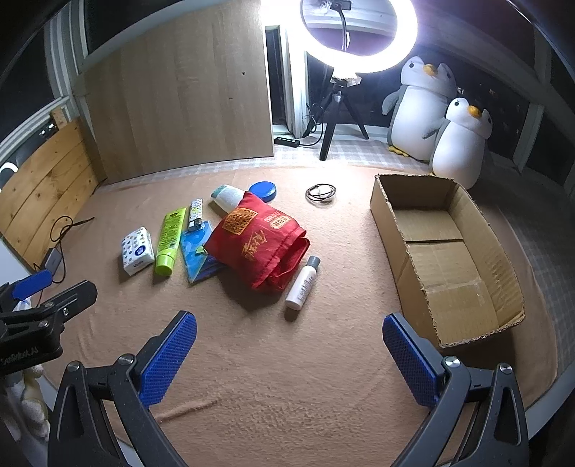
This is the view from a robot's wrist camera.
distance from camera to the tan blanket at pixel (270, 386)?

approximately 19.9 cm

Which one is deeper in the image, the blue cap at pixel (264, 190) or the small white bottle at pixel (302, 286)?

the blue cap

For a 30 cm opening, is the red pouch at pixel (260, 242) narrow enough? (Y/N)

Y

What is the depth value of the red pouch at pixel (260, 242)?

approximately 25.5 cm

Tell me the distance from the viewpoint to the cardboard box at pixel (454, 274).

approximately 25.3 cm

